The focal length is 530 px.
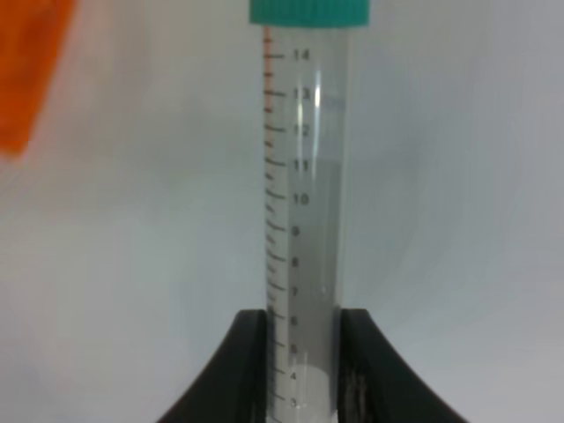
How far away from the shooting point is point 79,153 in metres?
0.30

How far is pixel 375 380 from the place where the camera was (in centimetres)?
8.7

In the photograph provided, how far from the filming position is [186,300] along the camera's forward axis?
30.1cm

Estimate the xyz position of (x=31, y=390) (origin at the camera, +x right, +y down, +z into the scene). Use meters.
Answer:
(-0.137, 0.097, 0.296)

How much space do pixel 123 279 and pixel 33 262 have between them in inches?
1.98

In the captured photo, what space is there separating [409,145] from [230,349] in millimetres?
237

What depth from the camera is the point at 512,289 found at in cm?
31.0

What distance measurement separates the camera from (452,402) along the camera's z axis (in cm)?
30.8

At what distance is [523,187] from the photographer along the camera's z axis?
1.022 ft

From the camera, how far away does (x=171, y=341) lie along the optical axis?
0.986 ft

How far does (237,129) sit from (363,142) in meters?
0.07

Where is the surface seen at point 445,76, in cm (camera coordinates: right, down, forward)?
(9.6, -8.0, 31.0)

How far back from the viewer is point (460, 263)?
309mm

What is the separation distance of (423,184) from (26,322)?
9.30 inches
